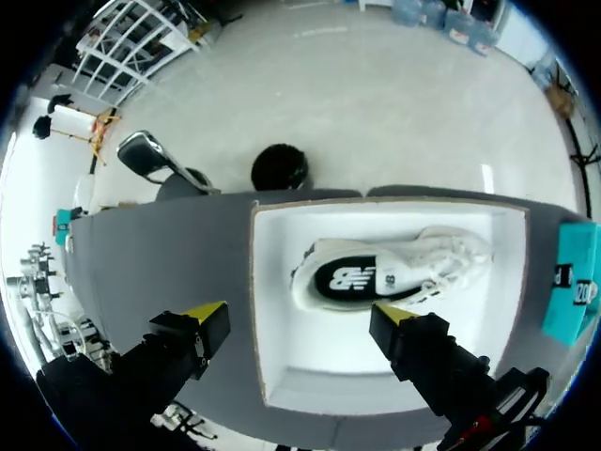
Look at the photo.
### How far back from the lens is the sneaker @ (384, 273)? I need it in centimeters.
19.7 cm

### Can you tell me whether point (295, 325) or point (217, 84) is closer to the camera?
Point (295, 325)

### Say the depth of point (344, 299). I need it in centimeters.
24.4 cm

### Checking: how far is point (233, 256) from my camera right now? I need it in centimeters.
33.8 cm

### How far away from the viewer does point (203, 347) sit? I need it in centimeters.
7.2 cm

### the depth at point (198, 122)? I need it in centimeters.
135.8 cm

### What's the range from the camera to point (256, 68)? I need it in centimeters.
123.2 cm

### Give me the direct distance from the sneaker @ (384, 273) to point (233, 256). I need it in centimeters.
25.4 cm

